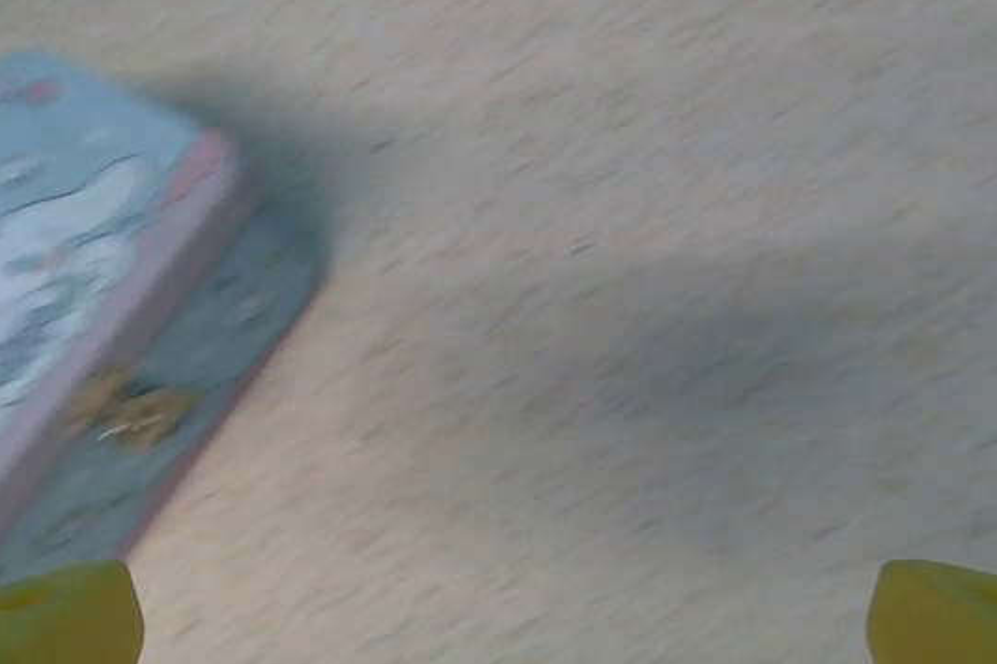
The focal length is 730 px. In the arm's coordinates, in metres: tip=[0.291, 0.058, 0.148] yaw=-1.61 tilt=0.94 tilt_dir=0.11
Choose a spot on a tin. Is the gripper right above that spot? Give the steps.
Tin: pixel (49, 312)
Where the gripper would land: (596, 651)
Gap right in the image ≈ -0.147 m
Gap up in the image ≈ 0.090 m
Image right, in the arm's axes = (cos(yaw), sin(yaw)) = (cos(-1.61), sin(-1.61)) = (-0.039, -0.999)
Image up, in the arm's axes = (-sin(yaw), cos(yaw)) = (0.999, -0.039)
Move = gap right × image right + gap up × image up = -0.147 × (-0.039, -0.999) + 0.090 × (0.999, -0.039) = (0.096, 0.143) m
Goal = tip + move = (0.291, 0.058) + (0.096, 0.143) = (0.387, 0.201) m
Length of the move = √(0.096² + 0.143²) = 0.172 m
Lined up (within 0.02 m)? 0.172 ≥ 0.02, so no
